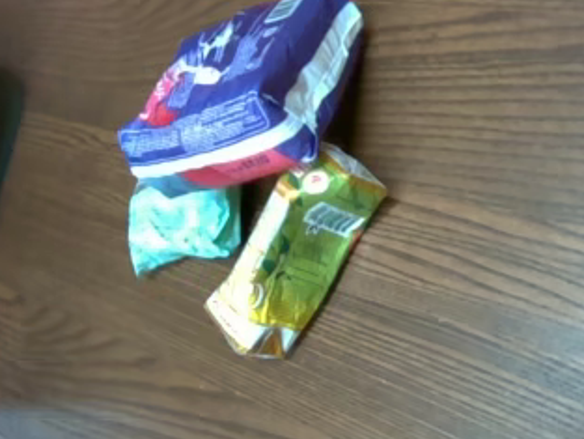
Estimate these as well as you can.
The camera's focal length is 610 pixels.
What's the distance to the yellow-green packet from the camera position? About 36.1 cm from the camera.
